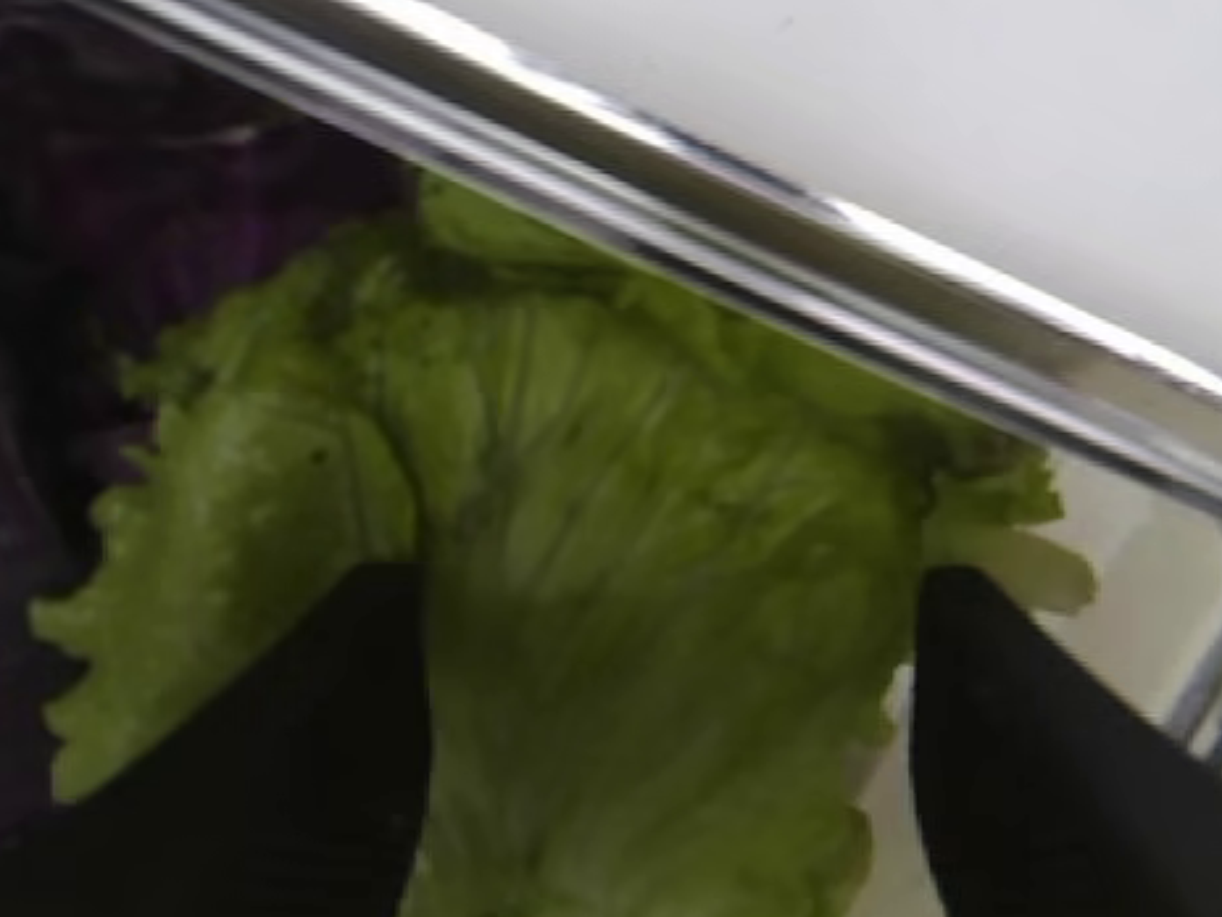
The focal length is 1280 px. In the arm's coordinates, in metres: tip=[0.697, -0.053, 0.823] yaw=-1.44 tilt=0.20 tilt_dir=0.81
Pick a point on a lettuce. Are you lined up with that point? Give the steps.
Lettuce: pixel (612, 588)
Spot straight below the gripper: (684, 615)
Gap right in the picture: about -0.008 m
Gap up in the picture: about 0.002 m
Picture right, in the arm's axes = (cos(yaw), sin(yaw)) = (cos(-1.44), sin(-1.44)) = (0.130, -0.991)
Picture up, in the arm's axes = (-sin(yaw), cos(yaw)) = (0.991, 0.130)
Move = gap right * picture right + gap up * picture up = -0.008 * (0.130, -0.991) + 0.002 * (0.991, 0.130) = (0.001, 0.008) m
Target = tip + move = (0.697, -0.053) + (0.001, 0.008) = (0.698, -0.045) m
Length of the move = sqrt(0.001^2 + 0.008^2) = 0.008 m
Lined up (within 0.02 m)? 0.008 < 0.02, so yes
